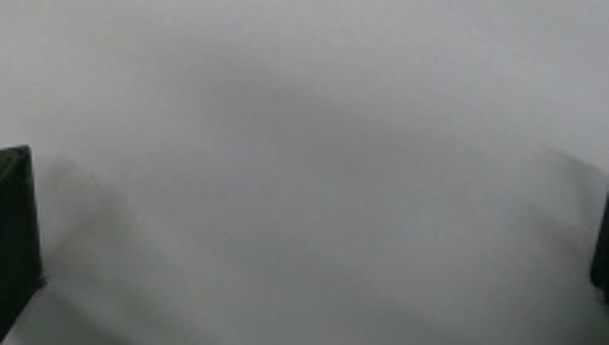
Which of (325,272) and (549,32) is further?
(549,32)

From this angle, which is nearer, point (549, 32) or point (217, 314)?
point (217, 314)

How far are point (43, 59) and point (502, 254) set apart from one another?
102 mm

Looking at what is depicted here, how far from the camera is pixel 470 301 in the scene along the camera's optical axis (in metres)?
0.108

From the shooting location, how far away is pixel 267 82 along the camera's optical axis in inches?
4.75

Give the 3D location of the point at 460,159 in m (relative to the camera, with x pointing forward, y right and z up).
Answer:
(0.118, 0.031, 0.003)

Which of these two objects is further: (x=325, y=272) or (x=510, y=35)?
(x=510, y=35)

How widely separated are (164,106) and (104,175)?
1.9 cm

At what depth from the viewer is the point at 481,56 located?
0.126 meters

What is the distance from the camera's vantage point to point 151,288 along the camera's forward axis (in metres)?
0.105

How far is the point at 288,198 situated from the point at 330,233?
0.010 m

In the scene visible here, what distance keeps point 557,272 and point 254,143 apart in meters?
0.062

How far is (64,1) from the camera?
12.4cm

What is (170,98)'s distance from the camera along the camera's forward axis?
0.118 m

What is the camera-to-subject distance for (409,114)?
12.0cm

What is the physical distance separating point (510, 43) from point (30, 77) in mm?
105

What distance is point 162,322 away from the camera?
0.339 ft

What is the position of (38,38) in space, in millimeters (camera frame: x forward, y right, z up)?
(120, -59, 30)

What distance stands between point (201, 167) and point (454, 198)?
5.0cm

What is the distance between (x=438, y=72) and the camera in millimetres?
124

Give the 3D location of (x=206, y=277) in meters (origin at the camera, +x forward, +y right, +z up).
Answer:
(0.106, -0.018, -0.019)
